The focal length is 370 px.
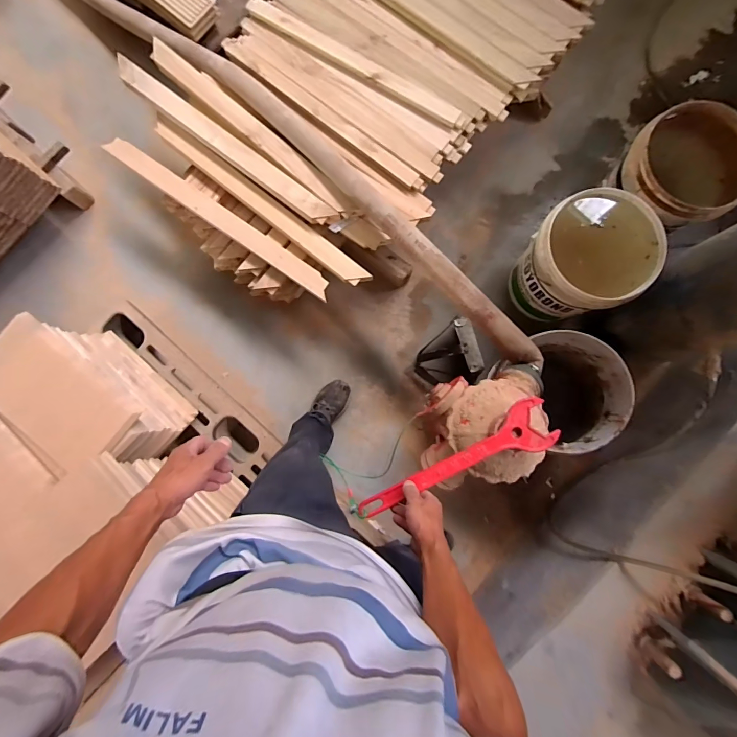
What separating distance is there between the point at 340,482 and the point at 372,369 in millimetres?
394

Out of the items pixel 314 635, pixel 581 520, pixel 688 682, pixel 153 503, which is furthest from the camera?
pixel 581 520

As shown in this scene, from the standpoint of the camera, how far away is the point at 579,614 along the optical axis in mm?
825

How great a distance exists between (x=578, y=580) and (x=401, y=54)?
1454mm

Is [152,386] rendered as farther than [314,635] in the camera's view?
Yes

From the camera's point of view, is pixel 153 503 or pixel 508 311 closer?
pixel 153 503

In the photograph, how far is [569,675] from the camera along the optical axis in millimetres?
815

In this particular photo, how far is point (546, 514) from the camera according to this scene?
110.2 centimetres

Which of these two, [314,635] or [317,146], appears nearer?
[314,635]

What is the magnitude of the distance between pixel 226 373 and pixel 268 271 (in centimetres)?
38.6

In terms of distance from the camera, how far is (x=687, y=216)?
905 millimetres

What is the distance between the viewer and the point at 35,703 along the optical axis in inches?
8.72

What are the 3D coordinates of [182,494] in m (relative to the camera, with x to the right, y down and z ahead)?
(-0.232, 0.158, 0.468)

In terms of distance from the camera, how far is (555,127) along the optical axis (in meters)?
1.222

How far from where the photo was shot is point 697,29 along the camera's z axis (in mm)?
1250

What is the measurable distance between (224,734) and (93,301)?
160.4 cm

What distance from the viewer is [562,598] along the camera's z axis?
866mm

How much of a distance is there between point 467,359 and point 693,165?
30.43 inches

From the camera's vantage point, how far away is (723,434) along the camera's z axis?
0.838 meters

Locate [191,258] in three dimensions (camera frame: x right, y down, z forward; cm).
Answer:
(-63.9, -39.9, 135.5)

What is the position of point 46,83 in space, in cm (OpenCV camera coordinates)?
(-111.1, -98.5, 129.2)

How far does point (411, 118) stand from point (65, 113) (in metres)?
1.194

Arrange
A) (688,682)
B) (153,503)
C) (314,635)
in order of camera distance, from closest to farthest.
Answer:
1. (314,635)
2. (153,503)
3. (688,682)
